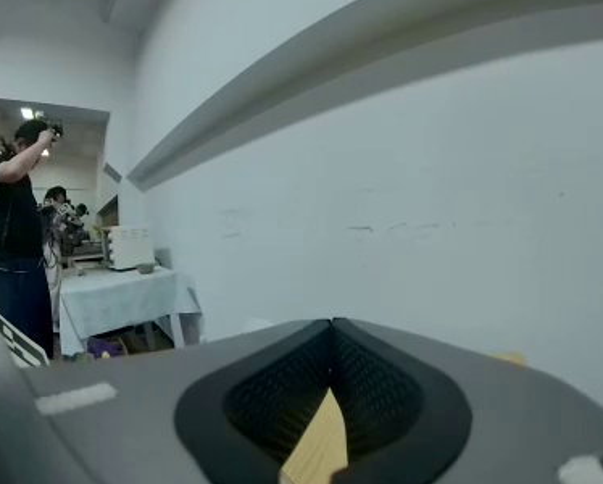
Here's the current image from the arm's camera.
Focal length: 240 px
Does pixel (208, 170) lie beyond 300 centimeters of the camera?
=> No
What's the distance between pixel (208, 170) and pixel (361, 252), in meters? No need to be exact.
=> It comes to 0.88 meters.
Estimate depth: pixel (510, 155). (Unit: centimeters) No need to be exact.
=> About 35 centimeters from the camera.
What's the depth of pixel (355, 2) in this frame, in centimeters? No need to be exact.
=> It's roughly 36 centimeters from the lens.
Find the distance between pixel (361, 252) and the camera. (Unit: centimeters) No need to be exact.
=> It's 62 centimeters away.
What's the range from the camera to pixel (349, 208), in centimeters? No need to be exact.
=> Looks like 63 centimeters.
